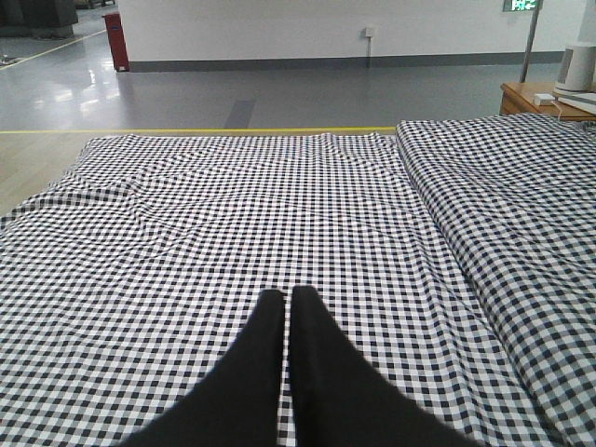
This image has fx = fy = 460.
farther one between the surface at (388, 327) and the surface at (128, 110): the surface at (128, 110)
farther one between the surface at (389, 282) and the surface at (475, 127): the surface at (475, 127)
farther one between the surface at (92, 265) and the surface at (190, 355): the surface at (92, 265)
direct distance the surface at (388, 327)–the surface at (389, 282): 0.12 m
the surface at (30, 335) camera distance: 0.75 m
